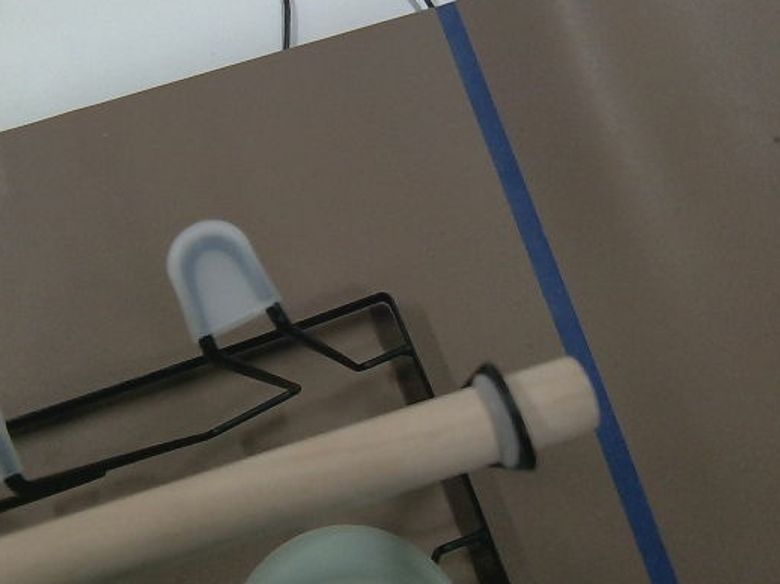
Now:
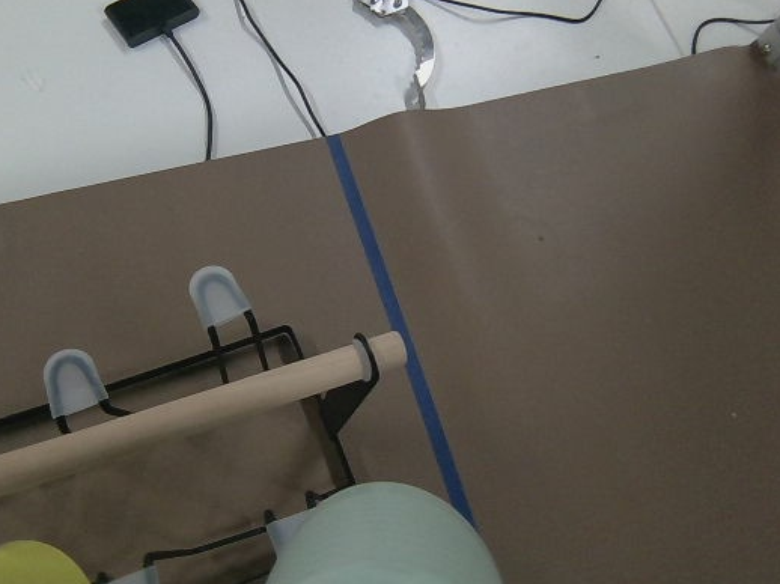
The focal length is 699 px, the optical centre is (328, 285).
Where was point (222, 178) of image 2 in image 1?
[291, 76]
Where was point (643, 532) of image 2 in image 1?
out of view
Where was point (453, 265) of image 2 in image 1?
[635, 186]
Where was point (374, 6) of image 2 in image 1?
out of view
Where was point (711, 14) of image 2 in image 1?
out of view
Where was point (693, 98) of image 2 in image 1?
out of view
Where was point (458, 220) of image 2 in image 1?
[641, 117]
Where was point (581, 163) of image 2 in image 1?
out of view
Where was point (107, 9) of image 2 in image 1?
out of view
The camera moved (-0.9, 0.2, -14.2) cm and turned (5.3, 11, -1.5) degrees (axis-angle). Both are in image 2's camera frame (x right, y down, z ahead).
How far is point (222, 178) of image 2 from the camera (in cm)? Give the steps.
Match in image 1: (291, 76)
Lens distortion: small
Without the rotation = (291, 76) rotated by (-5.3, -11, 1.5) degrees = (161, 137)
Disparity in x = 161 - 222 = -61 px
Pixels from centre = 161 - 328 = -167 px
Depth = (focal length * move right - pixels from centre * move ahead) / disparity = (699 * (-0.9) - (-167) * (-14.2)) / (-61) = (-629.1 - 2371.4) / (-61) = -3000.5 / (-61) = 49.2 cm
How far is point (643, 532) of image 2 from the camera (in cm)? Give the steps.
Match in image 1: out of view, so can't triangulate
Depth by eye ~ 44.7 cm
